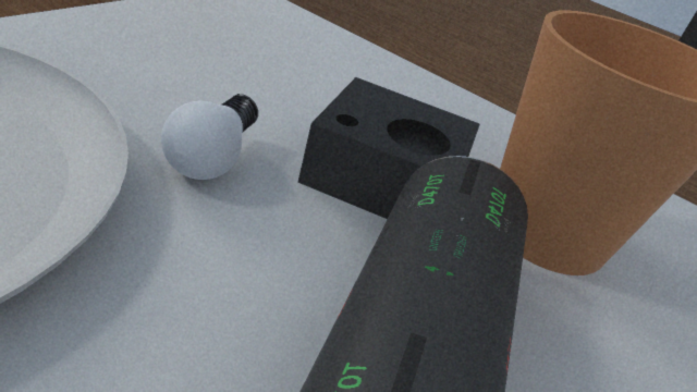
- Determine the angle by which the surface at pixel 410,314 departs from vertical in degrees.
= 72
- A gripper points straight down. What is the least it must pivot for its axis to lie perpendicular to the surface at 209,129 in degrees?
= 40
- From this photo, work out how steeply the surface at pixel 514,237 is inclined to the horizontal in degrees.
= 44
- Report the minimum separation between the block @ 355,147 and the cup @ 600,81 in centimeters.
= 1.5
